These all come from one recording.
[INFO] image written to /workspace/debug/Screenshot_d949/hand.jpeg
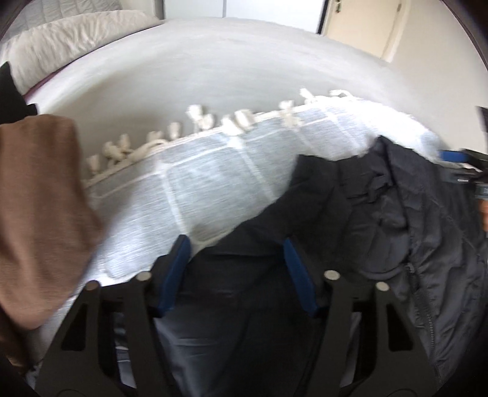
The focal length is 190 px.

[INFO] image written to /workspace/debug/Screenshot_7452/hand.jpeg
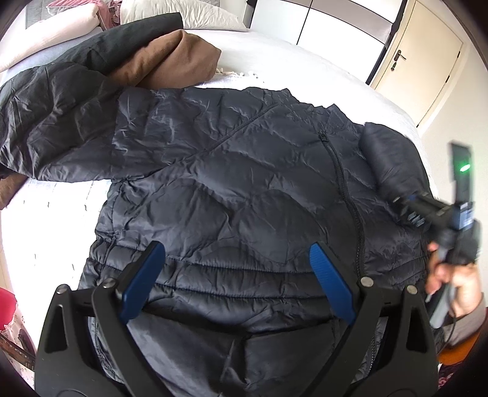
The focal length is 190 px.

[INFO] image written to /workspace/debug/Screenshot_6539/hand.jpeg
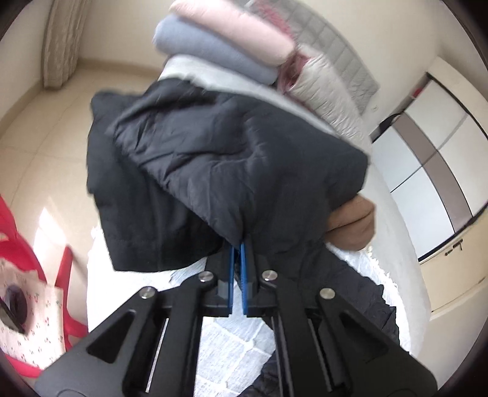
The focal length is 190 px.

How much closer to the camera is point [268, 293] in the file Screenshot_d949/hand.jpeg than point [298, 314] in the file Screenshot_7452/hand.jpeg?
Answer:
3.0 cm.
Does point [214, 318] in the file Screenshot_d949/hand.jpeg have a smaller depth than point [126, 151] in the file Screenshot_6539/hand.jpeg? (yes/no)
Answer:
Yes.
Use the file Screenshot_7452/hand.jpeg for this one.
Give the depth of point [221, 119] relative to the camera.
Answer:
Around 24.1 cm.
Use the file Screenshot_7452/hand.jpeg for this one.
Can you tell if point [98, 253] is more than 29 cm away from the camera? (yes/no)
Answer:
No.
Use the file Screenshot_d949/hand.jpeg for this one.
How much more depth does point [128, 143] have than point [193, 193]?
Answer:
Around 2.9 cm.
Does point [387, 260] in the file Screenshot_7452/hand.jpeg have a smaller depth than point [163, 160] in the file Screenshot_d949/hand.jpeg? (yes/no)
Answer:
No.
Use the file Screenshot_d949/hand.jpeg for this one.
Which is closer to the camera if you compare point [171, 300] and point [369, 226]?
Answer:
Point [171, 300].
